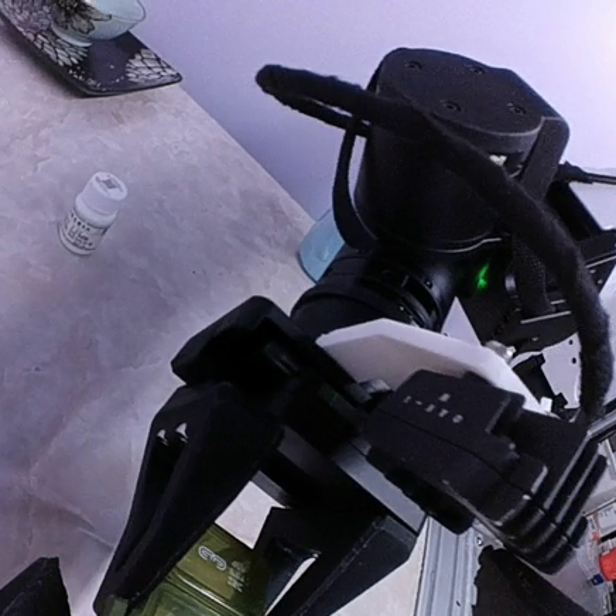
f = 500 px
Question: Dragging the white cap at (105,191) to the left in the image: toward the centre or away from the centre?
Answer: away from the centre

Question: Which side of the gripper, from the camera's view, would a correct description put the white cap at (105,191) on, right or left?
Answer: left

